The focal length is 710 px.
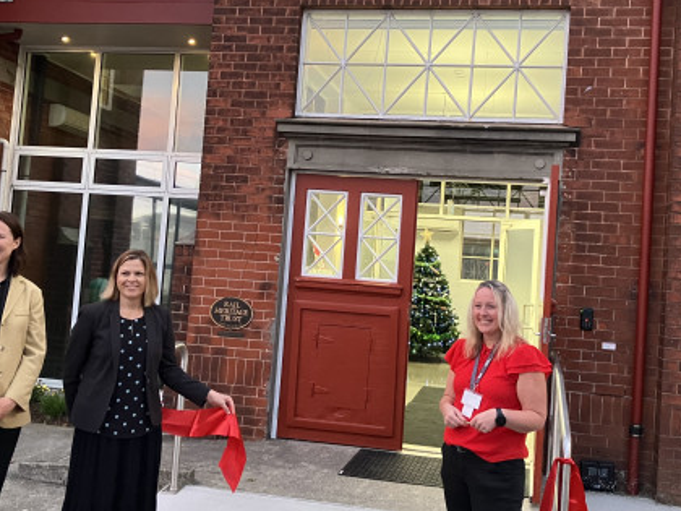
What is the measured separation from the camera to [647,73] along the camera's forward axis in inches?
227

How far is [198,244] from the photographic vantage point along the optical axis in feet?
21.8

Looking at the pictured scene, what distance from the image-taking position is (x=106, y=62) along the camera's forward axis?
8.34m

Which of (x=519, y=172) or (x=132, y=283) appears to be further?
(x=519, y=172)

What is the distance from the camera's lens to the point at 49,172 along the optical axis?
8.33m

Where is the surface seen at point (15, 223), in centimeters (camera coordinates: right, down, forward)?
(-153, -15, 337)

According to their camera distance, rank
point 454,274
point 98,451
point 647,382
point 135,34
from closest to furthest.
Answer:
point 98,451, point 647,382, point 135,34, point 454,274

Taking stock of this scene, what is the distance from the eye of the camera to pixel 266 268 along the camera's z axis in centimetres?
647

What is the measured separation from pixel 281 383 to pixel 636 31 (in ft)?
14.2

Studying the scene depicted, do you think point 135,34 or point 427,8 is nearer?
point 427,8

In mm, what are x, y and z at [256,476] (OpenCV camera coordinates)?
(-643, 1701, 5543)

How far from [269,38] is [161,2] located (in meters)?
1.47

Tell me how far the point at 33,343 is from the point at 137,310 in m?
0.50

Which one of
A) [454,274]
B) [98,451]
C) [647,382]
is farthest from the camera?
[454,274]

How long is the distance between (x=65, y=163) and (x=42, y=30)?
1478 millimetres

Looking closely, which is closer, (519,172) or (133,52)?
(519,172)

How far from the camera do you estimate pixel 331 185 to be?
6488mm

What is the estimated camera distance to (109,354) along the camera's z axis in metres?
3.40

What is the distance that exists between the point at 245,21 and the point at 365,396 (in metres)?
3.63

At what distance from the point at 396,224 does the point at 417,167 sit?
550 millimetres

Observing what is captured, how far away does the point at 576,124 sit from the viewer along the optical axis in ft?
19.4

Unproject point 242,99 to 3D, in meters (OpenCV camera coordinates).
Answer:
(-0.91, -1.45, 6.60)

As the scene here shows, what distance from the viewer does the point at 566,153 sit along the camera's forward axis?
591 centimetres
